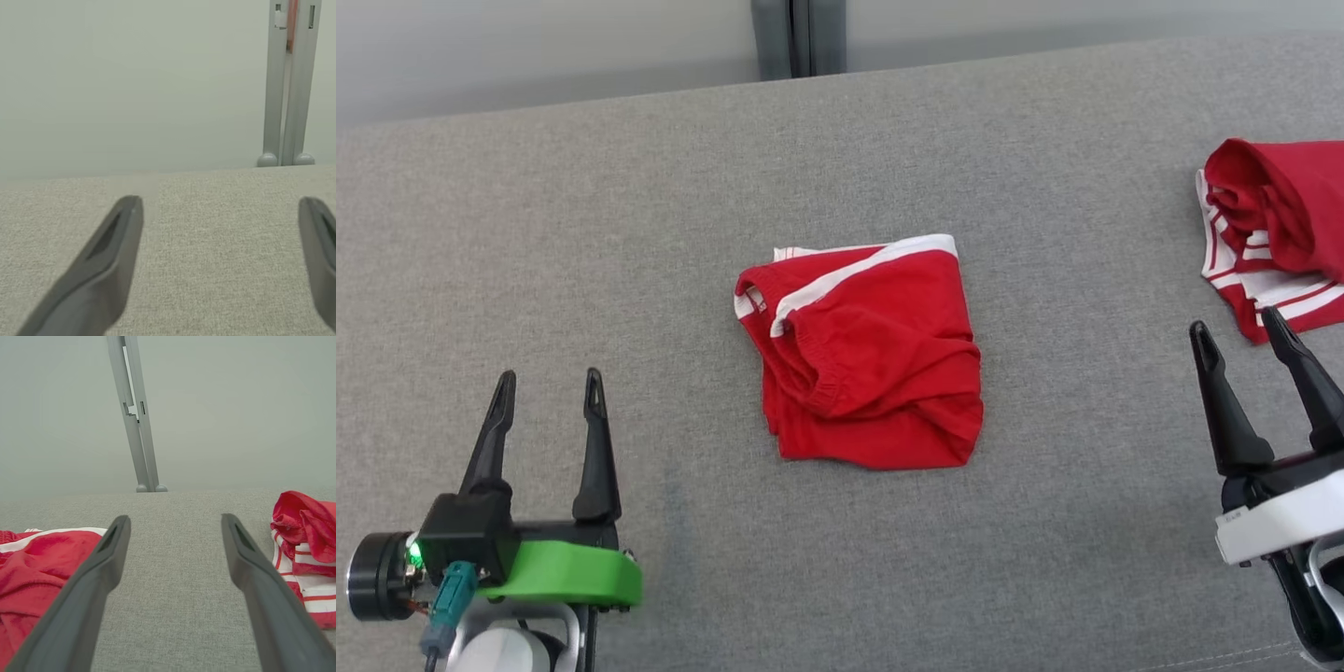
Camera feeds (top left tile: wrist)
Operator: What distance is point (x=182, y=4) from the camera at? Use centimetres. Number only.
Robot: 61.6
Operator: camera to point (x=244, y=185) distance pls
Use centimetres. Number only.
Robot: 37.7
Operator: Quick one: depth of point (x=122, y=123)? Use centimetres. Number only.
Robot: 70.7
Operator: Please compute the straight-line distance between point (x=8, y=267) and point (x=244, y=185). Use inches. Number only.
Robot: 8.6
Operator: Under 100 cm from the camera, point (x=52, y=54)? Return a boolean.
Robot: True
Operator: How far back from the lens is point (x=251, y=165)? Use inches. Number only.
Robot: 29.4
